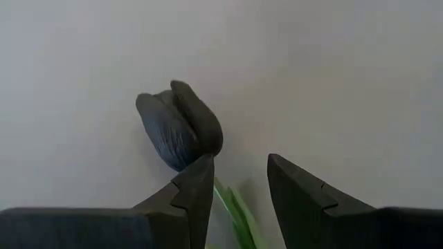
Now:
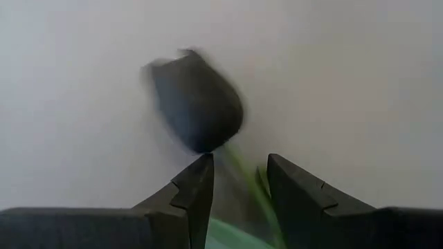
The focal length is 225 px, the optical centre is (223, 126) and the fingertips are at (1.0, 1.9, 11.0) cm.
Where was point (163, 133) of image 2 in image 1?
[149, 150]
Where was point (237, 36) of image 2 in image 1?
[214, 69]
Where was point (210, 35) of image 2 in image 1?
[191, 69]
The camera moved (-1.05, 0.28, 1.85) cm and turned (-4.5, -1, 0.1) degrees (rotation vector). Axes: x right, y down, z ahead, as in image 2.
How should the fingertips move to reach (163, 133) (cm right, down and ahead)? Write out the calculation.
In image 1: (149, 150)
Lens distortion: small
With the camera's turn undone = (149, 150) rotated by (4.5, 1, -0.1) degrees = (154, 132)
Disparity in x = 154 − 163 = -9 px, too small to triangulate
Depth by eye ≈ 10.6 cm
Right of the camera = (x − centre x) × depth / focal length = (163 − 223) × 10.6 / 225 = -2.8 cm
Down from the camera = (y − centre y) × depth / focal length = (133 − 126) × 10.6 / 225 = 0.3 cm
From the fingertips = (right, down, depth) − fingertips = (-2.8, 0.3, 10.6) − (1.0, 1.9, 11.0) = (-3.8, -1.6, -0.4) cm
Is that point where the fingertips would close? maybe
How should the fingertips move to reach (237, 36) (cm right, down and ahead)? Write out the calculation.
In image 1: (214, 69)
Lens distortion: small
With the camera's turn undone = (214, 69) rotated by (4.5, 1, -0.1) degrees = (218, 50)
Disparity in x = 218 − 237 = -19 px
Pixels from centre = 218 − 223 = -5 px
Depth = (focal length × move right − pixels from centre × move ahead) / disparity = (225 × (-1.05) − (-5) × 1.85) / (-19) = (-236.25 − (-9.25)) / (-19) = -227 / (-19) = 11.9 cm
Right of the camera = (x − centre x) × depth / focal length = (237 − 223) × 11.9 / 225 = 0.7 cm
Down from the camera = (y − centre y) × depth / focal length = (36 − 126) × 11.9 / 225 = -4.8 cm
From the fingertips = (right, down, depth) − fingertips = (0.7, -4.8, 11.9) − (1.0, 1.9, 11.0) = (-0.3, -6.7, 0.9) cm
Is that point where the fingertips would close? no
